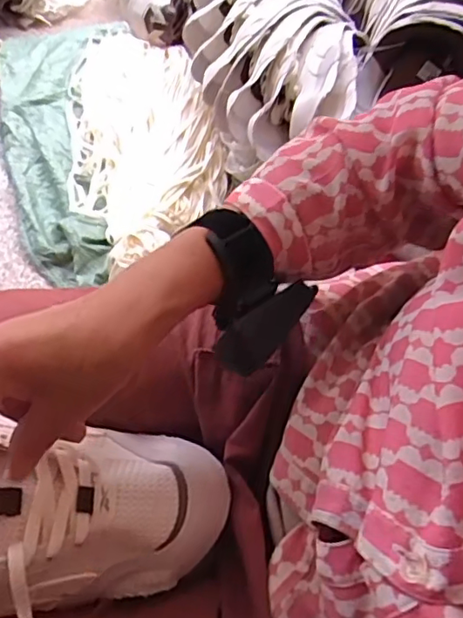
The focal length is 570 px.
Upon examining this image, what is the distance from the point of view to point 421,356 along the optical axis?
306 millimetres

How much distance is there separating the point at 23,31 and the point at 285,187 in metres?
1.03

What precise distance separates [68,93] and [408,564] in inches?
39.21

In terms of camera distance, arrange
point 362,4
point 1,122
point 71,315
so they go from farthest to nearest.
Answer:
point 1,122
point 362,4
point 71,315

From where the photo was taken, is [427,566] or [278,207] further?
[278,207]

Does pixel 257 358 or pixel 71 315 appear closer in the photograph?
pixel 71 315

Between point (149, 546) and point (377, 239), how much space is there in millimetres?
249

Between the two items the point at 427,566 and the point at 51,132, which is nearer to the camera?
the point at 427,566

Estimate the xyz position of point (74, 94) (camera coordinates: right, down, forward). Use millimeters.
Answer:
(-291, -397, 1017)

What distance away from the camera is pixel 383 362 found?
35.0 cm

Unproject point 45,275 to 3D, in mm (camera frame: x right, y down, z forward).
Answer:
(-297, -55, 900)

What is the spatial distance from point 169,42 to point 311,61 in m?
0.41

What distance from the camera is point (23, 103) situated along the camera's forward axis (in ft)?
3.25

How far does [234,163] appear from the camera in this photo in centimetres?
92.6

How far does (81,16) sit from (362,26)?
0.61m

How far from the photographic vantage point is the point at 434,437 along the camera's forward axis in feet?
0.93

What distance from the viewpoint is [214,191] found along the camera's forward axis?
36.21 inches

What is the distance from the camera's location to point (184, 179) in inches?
35.64

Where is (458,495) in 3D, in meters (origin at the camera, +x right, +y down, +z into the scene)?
(0.098, 0.080, 0.254)

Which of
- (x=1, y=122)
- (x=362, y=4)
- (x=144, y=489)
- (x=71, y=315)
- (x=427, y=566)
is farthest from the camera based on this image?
(x=1, y=122)

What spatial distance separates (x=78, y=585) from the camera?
371mm

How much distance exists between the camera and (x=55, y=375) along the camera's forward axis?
293mm

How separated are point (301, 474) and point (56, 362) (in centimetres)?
17.6
